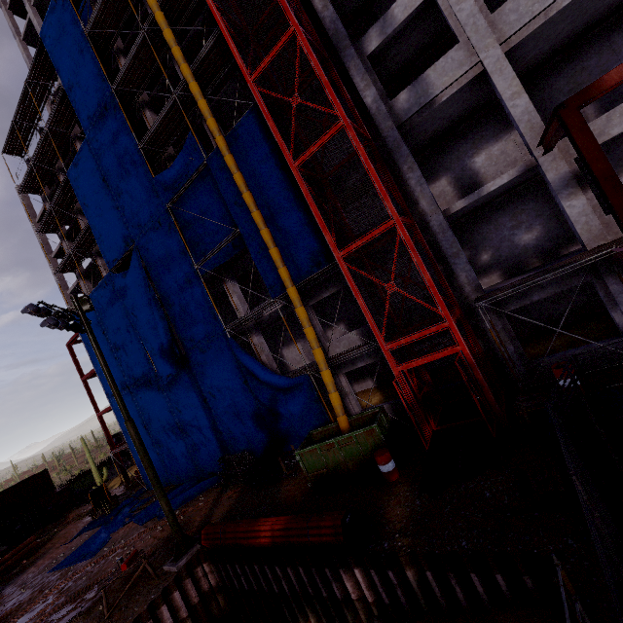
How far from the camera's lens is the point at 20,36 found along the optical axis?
33562mm

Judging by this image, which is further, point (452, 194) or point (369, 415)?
point (452, 194)

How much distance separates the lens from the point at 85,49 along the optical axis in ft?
62.7

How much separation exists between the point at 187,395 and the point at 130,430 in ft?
26.1

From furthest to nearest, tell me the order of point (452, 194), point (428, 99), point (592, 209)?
1. point (452, 194)
2. point (428, 99)
3. point (592, 209)

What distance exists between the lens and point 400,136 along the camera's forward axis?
12.9m

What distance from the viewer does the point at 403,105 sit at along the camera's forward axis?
12.7 metres

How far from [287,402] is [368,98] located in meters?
14.4

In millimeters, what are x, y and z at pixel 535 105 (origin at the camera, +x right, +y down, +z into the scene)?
(9887, -9072, 13727)

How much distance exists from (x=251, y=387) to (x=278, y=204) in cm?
978

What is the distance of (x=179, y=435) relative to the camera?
21.8 m

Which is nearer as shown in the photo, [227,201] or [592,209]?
[592,209]

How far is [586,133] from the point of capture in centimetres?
732

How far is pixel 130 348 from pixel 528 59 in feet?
89.5

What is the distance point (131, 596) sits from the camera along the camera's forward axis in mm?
11312

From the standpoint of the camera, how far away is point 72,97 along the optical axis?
20.7 meters

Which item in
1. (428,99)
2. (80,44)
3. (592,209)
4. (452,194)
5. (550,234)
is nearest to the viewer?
(592,209)

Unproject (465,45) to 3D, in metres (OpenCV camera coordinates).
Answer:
(5.63, -9.71, 11.36)

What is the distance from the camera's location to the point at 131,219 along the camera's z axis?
19922 mm

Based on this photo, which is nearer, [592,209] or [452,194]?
[592,209]

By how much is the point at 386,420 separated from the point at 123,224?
2009 cm

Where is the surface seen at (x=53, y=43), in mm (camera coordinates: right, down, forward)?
(-17112, -17757, 20625)

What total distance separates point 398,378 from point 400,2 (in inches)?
573
